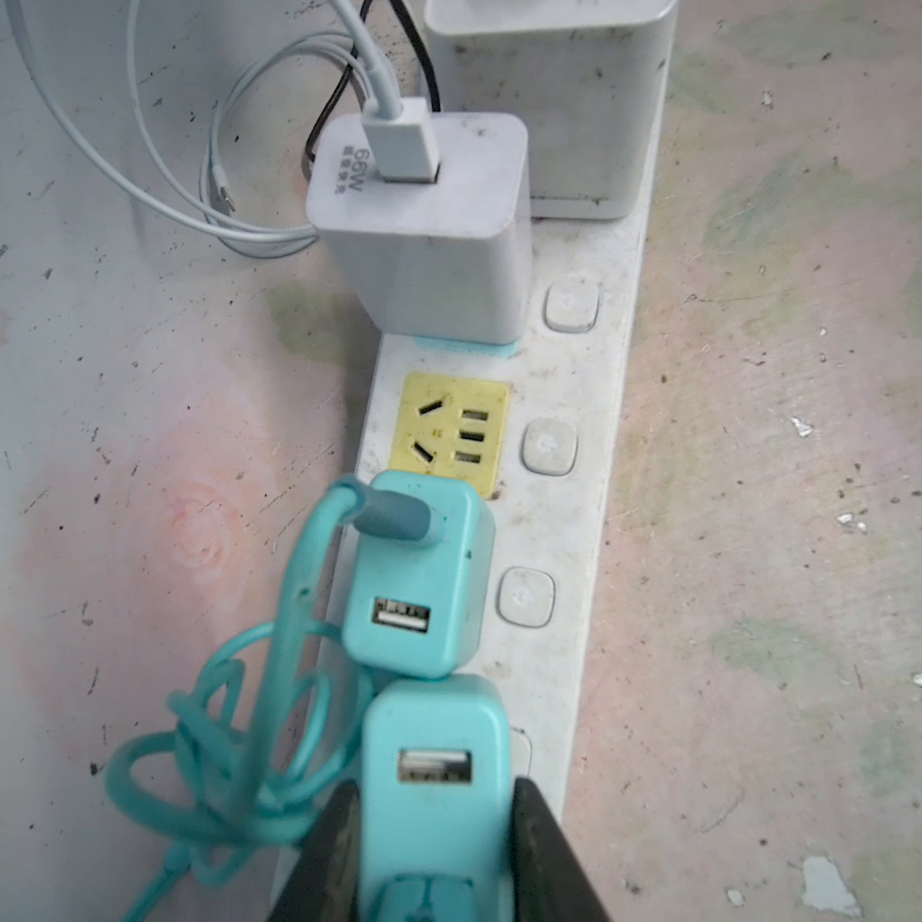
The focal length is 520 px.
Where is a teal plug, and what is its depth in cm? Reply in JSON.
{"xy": [433, 756], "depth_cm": 7.9}
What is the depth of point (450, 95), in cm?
12.7
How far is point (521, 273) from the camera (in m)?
0.13
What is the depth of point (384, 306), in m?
0.14
